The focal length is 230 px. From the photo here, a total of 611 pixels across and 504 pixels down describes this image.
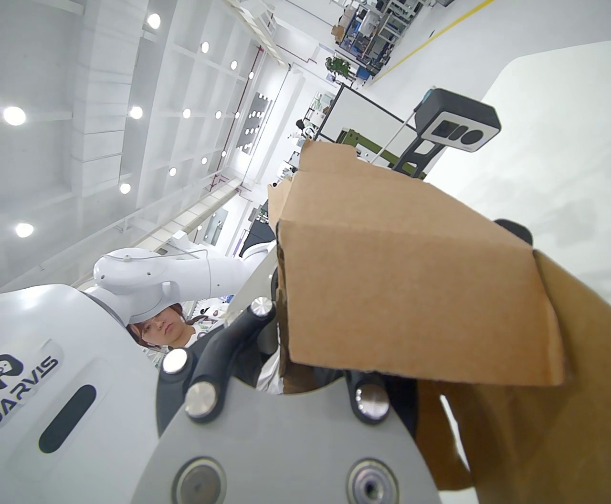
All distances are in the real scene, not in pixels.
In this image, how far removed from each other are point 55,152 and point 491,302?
15.814 feet

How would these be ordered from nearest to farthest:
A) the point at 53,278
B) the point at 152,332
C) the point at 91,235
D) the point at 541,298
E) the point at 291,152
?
the point at 541,298 < the point at 152,332 < the point at 53,278 < the point at 91,235 < the point at 291,152

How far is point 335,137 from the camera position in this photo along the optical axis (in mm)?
1512

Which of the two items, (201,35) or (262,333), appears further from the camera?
(201,35)

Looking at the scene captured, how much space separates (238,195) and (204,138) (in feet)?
5.439

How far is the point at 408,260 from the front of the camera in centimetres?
6.7

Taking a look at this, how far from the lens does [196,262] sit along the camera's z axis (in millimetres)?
484

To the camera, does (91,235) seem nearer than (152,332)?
No

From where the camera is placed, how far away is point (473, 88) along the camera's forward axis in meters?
1.364

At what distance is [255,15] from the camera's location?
3.916m

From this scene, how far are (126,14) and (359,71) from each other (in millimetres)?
4043

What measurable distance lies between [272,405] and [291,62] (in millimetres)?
7352

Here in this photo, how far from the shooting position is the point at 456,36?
73.01 inches

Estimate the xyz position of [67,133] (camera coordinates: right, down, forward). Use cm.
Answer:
(-340.2, -152.7, 303.9)

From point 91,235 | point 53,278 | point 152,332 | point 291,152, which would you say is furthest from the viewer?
point 291,152

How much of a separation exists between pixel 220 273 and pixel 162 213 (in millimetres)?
5981

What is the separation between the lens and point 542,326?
58 millimetres

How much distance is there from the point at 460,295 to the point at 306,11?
5970 mm

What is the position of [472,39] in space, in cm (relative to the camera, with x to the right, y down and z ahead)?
(133.2, -153.6, 158.5)

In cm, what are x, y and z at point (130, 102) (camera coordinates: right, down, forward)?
(-296.6, -237.8, 376.0)

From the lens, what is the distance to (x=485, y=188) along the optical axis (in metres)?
0.350

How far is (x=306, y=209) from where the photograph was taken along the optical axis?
79mm

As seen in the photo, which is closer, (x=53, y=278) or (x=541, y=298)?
(x=541, y=298)
